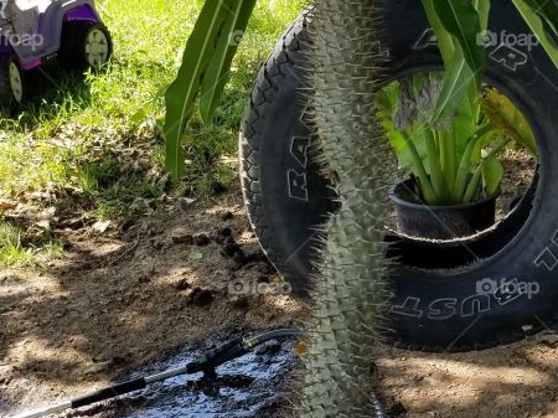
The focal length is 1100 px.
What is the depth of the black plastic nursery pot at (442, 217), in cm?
389.3
